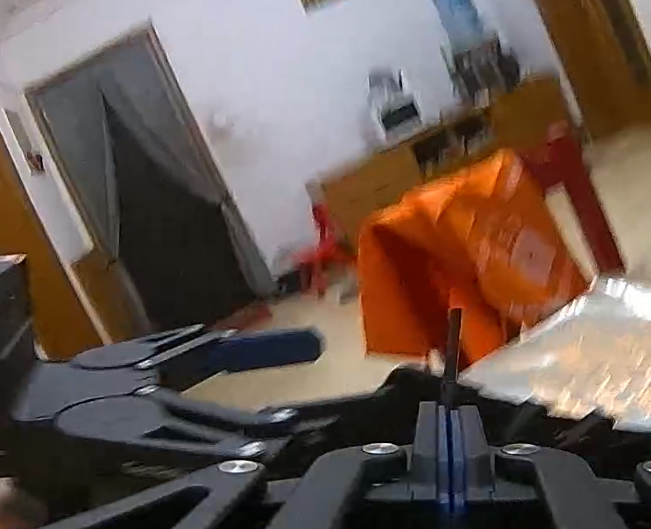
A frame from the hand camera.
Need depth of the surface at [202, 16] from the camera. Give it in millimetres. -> 3961 millimetres, roughly.
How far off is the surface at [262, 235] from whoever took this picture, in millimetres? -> Roughly 4171 millimetres.
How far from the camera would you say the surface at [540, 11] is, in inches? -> 146.7 inches.
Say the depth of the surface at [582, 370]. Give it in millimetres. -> The surface at [582, 370] sits about 417 millimetres away.
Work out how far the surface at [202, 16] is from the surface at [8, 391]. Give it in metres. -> It comes to 4.140 metres.
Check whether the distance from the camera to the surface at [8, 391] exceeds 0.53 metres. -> no
